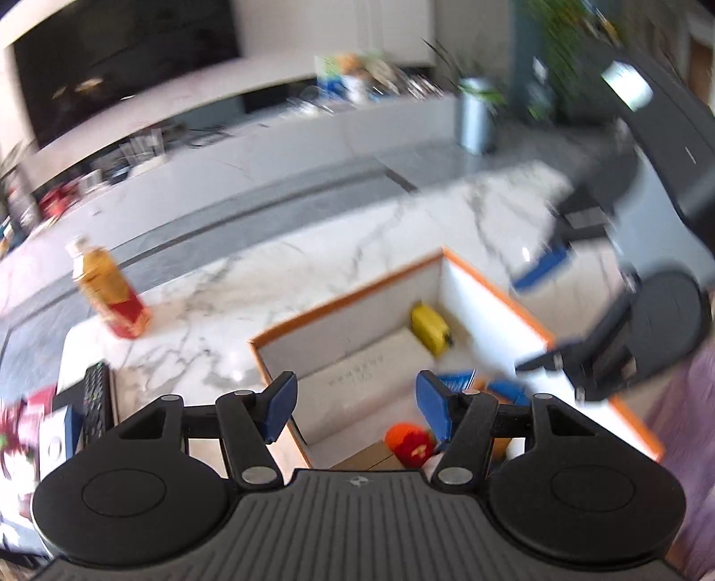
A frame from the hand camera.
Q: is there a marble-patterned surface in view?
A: Yes, white with grey veins.
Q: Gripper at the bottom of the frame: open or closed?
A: The gripper is open, with its two fingers apart.
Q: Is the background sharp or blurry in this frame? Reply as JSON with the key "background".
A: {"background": "blurry"}
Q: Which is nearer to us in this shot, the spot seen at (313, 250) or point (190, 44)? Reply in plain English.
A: Of the spot seen at (313, 250) and point (190, 44), the camera is closer to the spot seen at (313, 250).
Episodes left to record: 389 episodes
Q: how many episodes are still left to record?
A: 389 episodes
